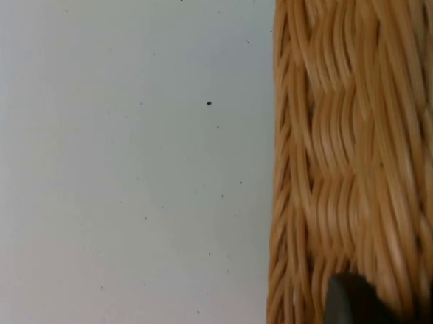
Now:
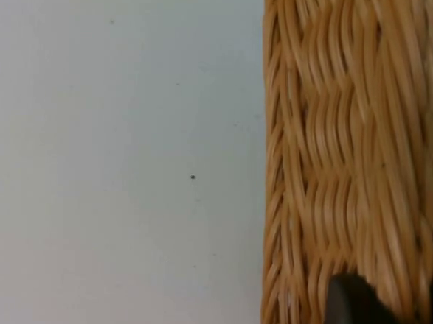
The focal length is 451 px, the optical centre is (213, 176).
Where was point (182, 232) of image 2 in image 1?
[191, 156]
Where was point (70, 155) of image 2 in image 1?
[65, 81]
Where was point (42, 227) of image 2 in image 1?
[45, 159]
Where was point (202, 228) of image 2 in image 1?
[212, 151]
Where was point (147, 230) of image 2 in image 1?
[155, 156]
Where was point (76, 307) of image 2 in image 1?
[89, 237]
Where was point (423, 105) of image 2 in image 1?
moved
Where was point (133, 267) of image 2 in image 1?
[144, 195]
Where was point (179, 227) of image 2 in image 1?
[188, 152]
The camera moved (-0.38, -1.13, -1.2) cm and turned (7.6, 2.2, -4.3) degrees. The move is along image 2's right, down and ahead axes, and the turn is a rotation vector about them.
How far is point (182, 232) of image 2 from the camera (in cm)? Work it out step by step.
Match in image 1: (191, 156)
Lens distortion: small
Corrected for the turn = (191, 156) rotated by (-7.6, -2.2, 4.3) degrees = (173, 214)
Disparity in y = 214 - 232 = -18 px
Pixels from centre = 214 - 176 = 38 px
Depth = (focal length × move down - pixels from centre × move ahead) / disparity = (451 × (-1.13) - 38 × (-1.2)) / (-18) = (-509.63 - (-45.6)) / (-18) = -464.03 / (-18) = 25.8 cm
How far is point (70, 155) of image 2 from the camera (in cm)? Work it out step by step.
Match in image 1: (65, 81)
Lens distortion: small
Corrected for the turn = (65, 81) rotated by (-7.6, -2.2, 4.3) degrees = (54, 130)
Disparity in y = 130 - 155 = -25 px
Pixels from centre = 130 - 176 = -46 px
Depth = (focal length × move down - pixels from centre × move ahead) / disparity = (451 × (-1.13) - (-46) × (-1.2)) / (-25) = (-509.63 - 55.2) / (-25) = -564.83 / (-25) = 22.6 cm
